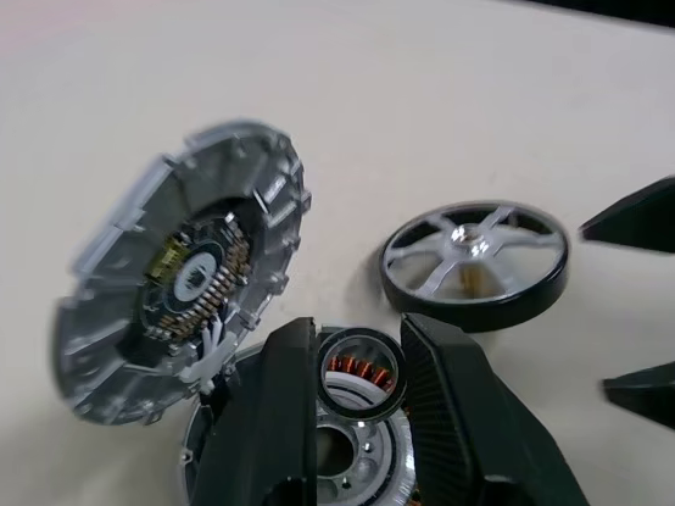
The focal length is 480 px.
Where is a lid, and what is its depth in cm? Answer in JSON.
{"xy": [180, 271], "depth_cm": 13.4}
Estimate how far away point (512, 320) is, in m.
0.189
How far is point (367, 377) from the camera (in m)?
0.179
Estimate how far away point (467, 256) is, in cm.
21.4
